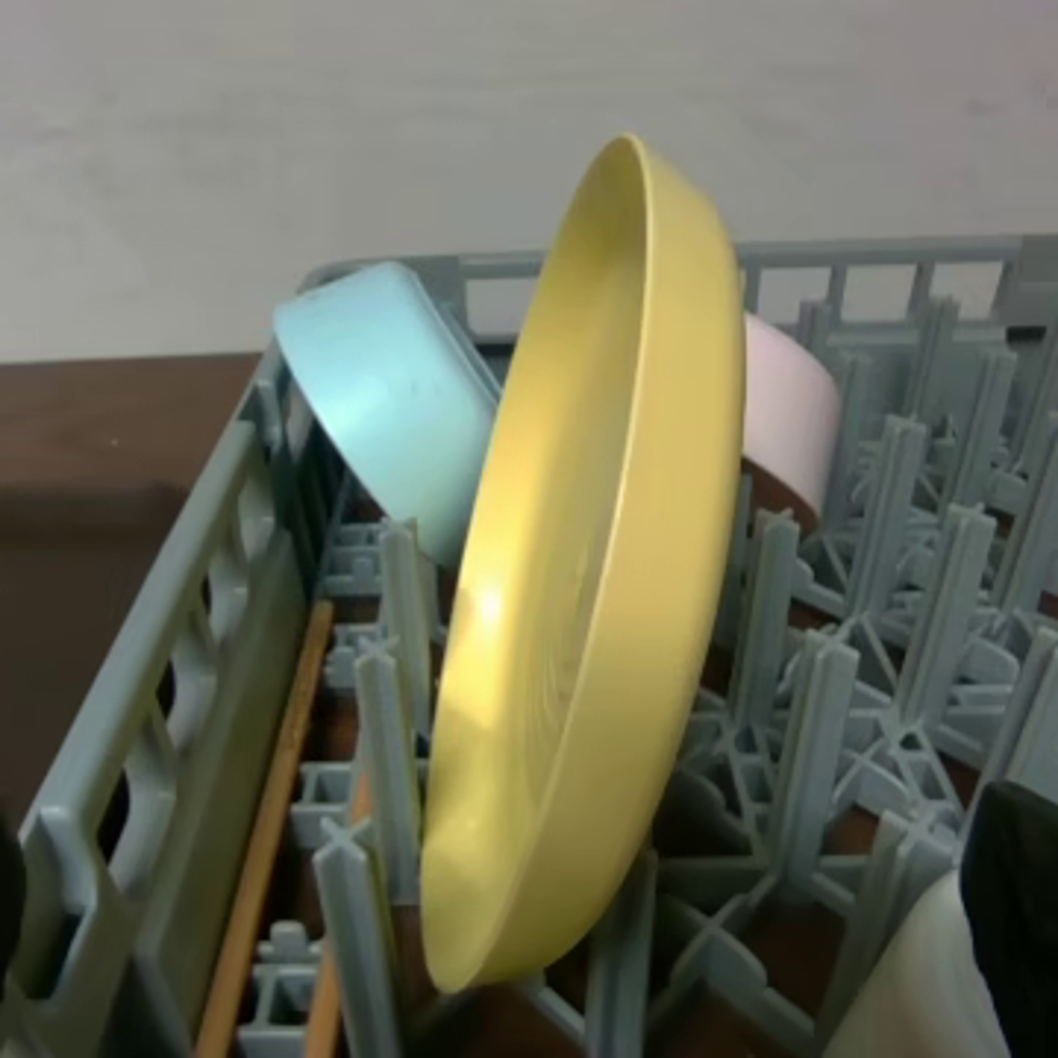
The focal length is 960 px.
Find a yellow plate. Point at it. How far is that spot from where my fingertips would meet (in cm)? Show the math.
Where the fingertips would meet: at (471, 875), depth ≈ 9.5 cm
Yellow plate: at (648, 421), depth ≈ 13.8 cm
Forward = object depth − fingertip depth = 13.8 − 9.5 = 4.3 cm
Right of the fingertips ≈ 2.5 cm
Down from the fingertips ≈ -5.0 cm
Straight-line distance = √(forward² + right² + down²) = √(4.3² + 2.5² + (-5.0)²) = 7.1 cm
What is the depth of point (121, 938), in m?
0.195
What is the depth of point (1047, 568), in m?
0.333
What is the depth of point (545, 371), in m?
0.290
